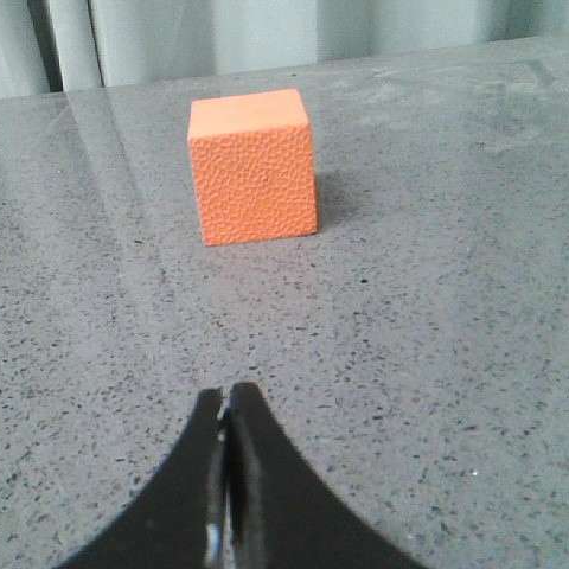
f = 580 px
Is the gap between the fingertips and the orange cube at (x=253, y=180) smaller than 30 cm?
Yes
